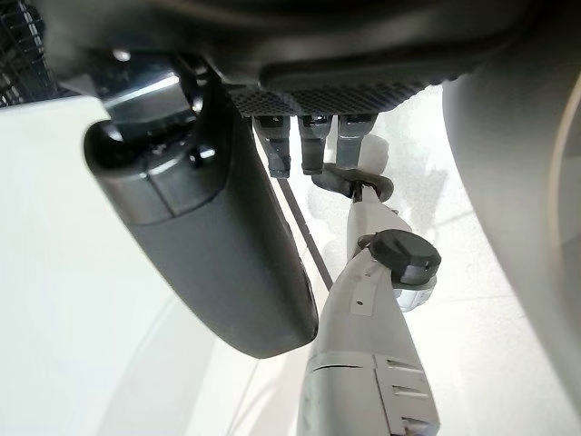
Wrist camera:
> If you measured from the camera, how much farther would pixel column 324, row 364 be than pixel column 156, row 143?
Roughly 6.3 inches farther from the camera.
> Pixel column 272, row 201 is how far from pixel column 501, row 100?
4.2 inches or so.
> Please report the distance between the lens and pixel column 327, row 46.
Approximately 2.0 inches.
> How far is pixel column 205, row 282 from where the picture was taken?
Maybe 2.6 inches.
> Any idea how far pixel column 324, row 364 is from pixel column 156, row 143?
Straight line: 8.1 inches.
